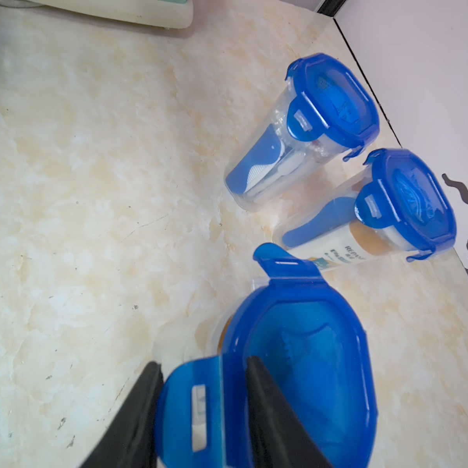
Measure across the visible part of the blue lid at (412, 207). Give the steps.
Real size: about 8.6 cm
Edge pixels: (372, 174), (454, 242)
Size in the image = sqrt((454 - 372)^2 + (242 - 174)^2) = 107 px
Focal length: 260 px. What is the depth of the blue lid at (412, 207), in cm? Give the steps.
Depth = focal length * real size / size in the image = 260 * 8.6 / 107 = 20.9 cm
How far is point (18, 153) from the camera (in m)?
0.24
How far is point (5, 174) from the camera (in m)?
0.23
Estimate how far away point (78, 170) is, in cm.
26.0
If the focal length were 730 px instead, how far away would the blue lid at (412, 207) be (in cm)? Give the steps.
Depth = focal length * real size / size in the image = 730 * 8.6 / 107 = 58.7 cm
